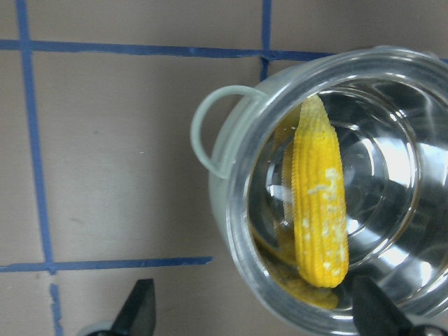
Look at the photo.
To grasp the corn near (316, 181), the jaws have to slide right.
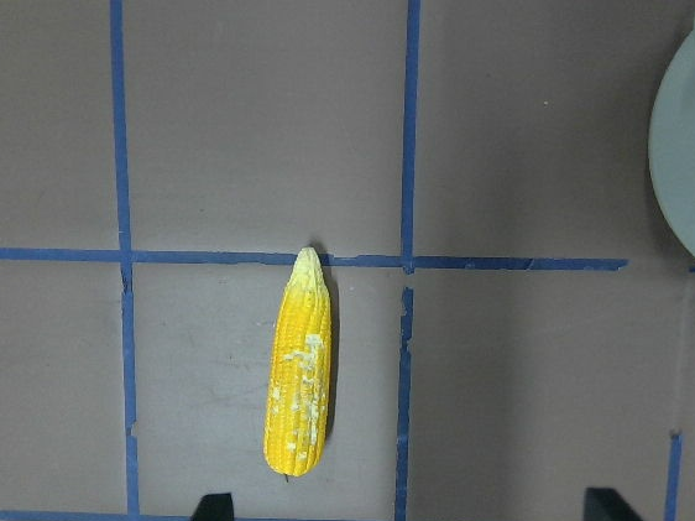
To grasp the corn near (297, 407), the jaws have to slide left.
